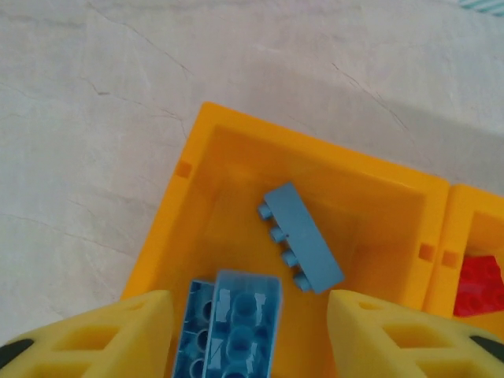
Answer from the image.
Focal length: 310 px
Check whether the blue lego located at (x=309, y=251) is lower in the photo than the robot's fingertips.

no

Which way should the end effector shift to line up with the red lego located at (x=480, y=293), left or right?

right

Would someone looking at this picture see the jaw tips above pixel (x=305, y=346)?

yes

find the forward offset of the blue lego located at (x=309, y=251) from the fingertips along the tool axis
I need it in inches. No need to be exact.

3

